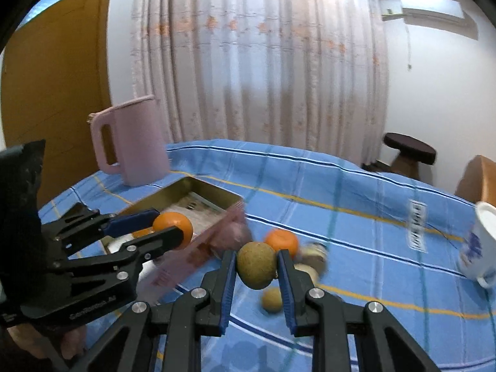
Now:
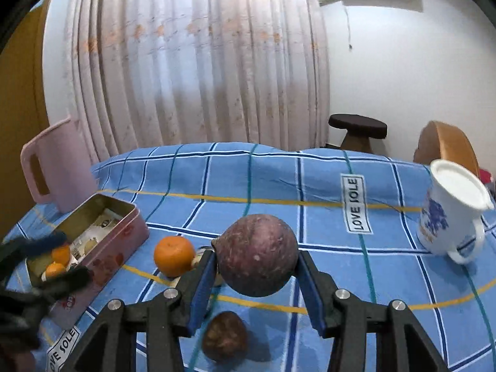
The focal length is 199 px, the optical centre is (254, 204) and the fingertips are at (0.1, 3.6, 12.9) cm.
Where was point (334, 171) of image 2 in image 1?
[404, 195]
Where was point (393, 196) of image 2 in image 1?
[445, 225]
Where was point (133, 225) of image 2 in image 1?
[237, 213]
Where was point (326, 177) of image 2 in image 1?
[397, 200]
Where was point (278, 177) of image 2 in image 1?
[362, 193]
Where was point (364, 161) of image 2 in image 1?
[428, 192]
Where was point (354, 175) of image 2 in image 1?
[419, 202]
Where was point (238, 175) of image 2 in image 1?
[328, 184]
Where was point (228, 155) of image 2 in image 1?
[320, 165]
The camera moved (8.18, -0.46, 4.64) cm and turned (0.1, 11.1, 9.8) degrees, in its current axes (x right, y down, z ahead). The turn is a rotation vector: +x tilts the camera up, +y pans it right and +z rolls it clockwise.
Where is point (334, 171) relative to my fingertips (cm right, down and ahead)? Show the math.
Match in image 1: (404, 195)
Lens distortion: too large to triangulate
Estimated depth ≈ 26.9 cm
Right of the camera ≈ 11.5 cm
Down from the camera ≈ -4.8 cm
From the fingertips = (right, down, depth) - fingertips = (11.5, -4.8, 26.9) - (0.1, 3.6, 12.9) = (11.4, -8.4, 14.0) cm
Between the fingers? no
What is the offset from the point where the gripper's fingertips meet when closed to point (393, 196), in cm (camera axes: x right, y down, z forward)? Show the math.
Match in image 1: (445, 225)
Lens distortion: too large to triangulate
Estimated depth ≈ 23.9 cm
Right of the camera ≈ 20.3 cm
Down from the camera ≈ -1.1 cm
From the fingertips = (right, down, depth) - fingertips = (20.3, -1.1, 23.9) - (0.1, 3.6, 12.9) = (20.2, -4.7, 11.0) cm
Between the fingers? no
